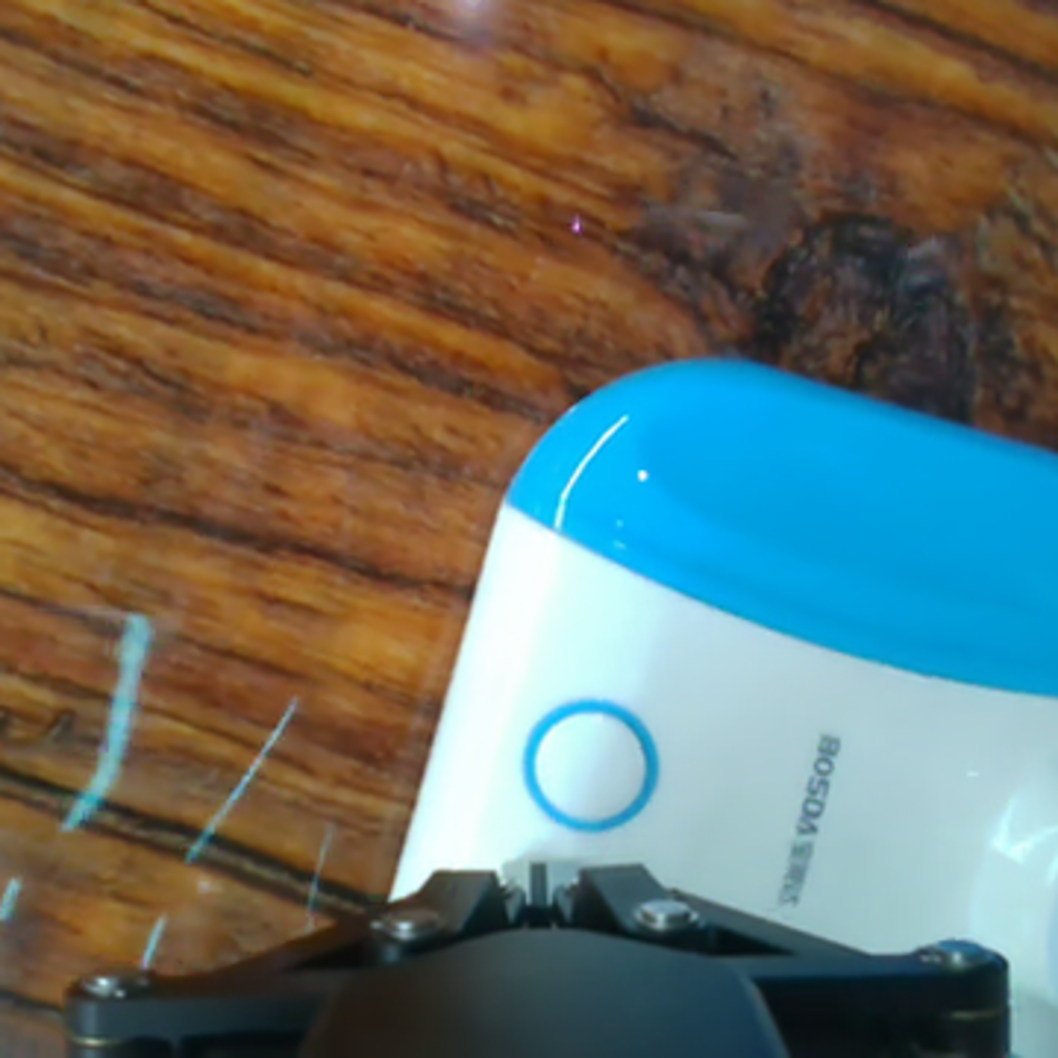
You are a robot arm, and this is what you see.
In reality, the button located at [592, 762] is 0.025 metres wide.
